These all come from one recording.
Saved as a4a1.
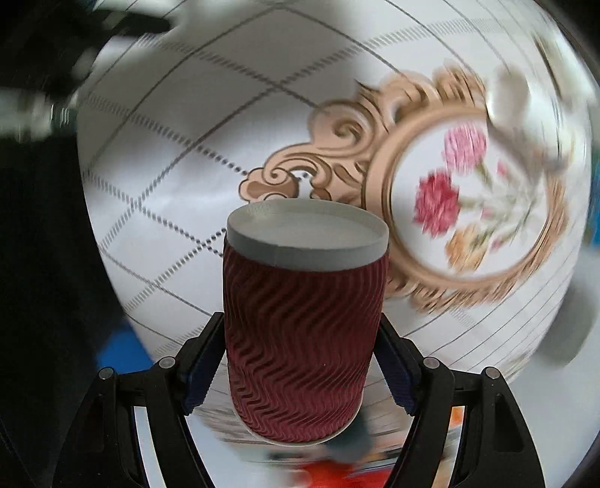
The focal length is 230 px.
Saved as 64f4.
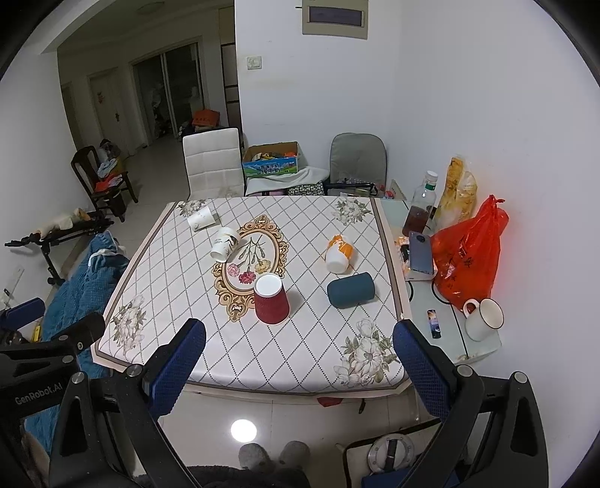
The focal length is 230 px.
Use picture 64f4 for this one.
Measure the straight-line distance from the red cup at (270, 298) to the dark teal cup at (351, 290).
They're about 194 millimeters apart.
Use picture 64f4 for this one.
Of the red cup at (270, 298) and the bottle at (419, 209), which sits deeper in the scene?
That's the bottle.
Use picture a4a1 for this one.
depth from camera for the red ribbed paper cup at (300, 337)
The red ribbed paper cup at (300, 337) sits about 78 millimeters away.
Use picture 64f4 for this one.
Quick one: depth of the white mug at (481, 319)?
I'd say 435 millimeters.
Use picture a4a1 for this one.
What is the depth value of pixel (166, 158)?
Estimated at 141 millimeters.
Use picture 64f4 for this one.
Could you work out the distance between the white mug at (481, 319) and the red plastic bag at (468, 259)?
Around 167 millimeters, point to point.
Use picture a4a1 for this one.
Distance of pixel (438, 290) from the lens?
Estimated at 195 millimeters.
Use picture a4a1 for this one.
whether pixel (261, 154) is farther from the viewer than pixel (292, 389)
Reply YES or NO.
YES.
